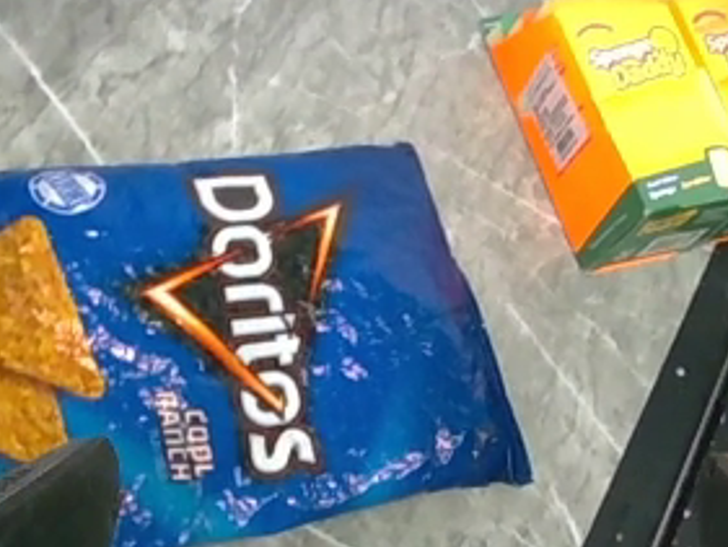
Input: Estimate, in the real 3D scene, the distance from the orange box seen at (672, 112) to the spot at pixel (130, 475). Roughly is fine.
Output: ~30 cm
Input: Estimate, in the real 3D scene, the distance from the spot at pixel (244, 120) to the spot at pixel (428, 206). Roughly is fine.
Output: ~10 cm
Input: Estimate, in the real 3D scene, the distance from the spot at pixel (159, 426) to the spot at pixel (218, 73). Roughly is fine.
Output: ~19 cm
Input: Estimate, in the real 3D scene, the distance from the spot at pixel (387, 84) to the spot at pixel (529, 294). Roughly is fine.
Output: ~13 cm
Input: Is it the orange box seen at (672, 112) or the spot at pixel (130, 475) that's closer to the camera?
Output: the spot at pixel (130, 475)
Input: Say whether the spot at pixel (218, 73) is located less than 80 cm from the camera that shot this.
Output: yes
